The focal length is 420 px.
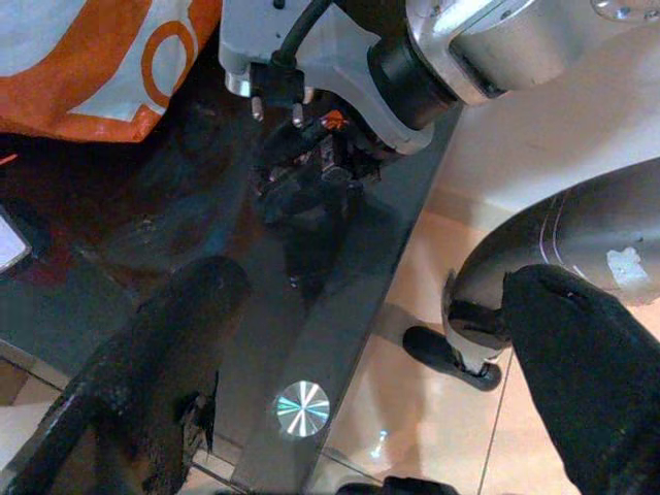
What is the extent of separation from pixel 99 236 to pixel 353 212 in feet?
0.531

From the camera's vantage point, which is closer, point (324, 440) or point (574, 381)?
point (574, 381)

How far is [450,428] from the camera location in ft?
2.378

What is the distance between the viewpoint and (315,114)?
0.700 feet

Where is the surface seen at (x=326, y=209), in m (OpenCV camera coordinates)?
(-0.007, -0.025, 0.267)

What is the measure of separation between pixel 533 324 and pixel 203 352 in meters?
0.068

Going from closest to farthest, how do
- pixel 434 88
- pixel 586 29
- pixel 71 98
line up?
1. pixel 586 29
2. pixel 434 88
3. pixel 71 98

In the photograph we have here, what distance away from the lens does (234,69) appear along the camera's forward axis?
0.168m

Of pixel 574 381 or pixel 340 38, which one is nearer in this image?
pixel 574 381

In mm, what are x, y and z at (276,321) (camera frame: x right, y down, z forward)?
(-34, 42, 241)

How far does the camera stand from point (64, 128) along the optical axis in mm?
268

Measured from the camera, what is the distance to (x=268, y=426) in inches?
8.55

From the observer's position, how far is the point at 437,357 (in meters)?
0.748

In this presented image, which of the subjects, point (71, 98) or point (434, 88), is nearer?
point (434, 88)

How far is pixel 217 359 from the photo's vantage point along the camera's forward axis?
0.280ft

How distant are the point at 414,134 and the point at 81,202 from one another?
0.218 metres

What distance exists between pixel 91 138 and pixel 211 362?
10.35 inches

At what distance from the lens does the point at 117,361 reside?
6.1 centimetres

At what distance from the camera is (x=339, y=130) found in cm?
21.5

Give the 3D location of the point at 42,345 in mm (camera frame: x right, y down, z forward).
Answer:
(-167, 55, 235)

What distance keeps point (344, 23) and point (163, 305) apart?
16.5cm

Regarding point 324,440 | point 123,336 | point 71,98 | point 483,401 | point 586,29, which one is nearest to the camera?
point 123,336
